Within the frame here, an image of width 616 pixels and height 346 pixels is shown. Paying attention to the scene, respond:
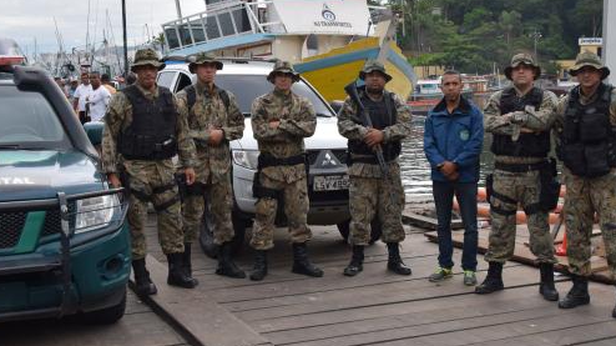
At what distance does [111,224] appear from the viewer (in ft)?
15.8

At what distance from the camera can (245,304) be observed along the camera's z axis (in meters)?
5.80

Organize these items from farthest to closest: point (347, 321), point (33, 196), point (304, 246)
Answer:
point (304, 246)
point (347, 321)
point (33, 196)

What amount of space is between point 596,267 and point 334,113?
3.07m

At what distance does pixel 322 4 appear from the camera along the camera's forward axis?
69.1 feet

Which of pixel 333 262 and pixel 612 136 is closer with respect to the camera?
pixel 612 136

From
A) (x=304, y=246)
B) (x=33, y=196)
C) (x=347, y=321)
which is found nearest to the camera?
(x=33, y=196)

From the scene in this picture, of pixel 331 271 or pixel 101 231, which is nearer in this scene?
pixel 101 231

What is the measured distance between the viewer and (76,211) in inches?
183

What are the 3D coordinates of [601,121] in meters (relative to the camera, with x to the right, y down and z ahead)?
(2.06, -0.36, 5.34)

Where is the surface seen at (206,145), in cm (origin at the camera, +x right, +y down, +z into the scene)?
(-84, -23, 632)

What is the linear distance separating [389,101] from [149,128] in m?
2.06

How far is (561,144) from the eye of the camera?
18.5 feet

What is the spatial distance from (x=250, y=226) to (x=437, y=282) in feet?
6.85

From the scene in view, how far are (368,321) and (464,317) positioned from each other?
27.0 inches

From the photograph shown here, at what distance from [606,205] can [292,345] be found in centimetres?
247

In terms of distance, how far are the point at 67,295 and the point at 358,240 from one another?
2.80 m

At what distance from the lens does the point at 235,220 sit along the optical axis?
23.1 feet

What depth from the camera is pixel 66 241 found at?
444 centimetres

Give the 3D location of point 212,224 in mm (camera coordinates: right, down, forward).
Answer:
(-819, 438, 6574)

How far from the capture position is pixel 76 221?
4635mm

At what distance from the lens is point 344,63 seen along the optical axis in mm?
18772

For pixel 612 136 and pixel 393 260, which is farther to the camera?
pixel 393 260
